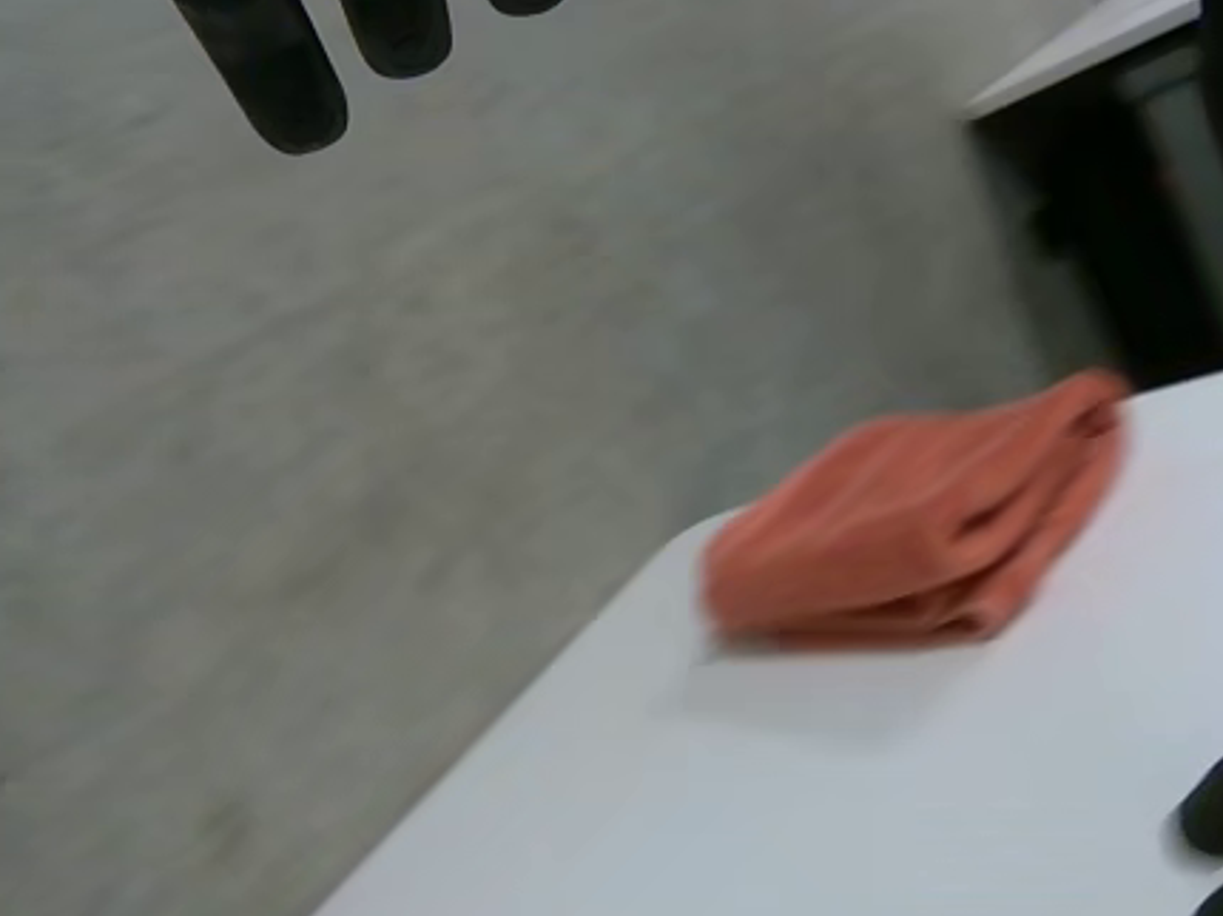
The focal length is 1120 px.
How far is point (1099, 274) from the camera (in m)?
1.826
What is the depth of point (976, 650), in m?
0.531
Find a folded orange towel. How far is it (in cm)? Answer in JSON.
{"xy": [920, 533], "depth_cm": 52.2}
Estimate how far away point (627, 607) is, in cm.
83.8
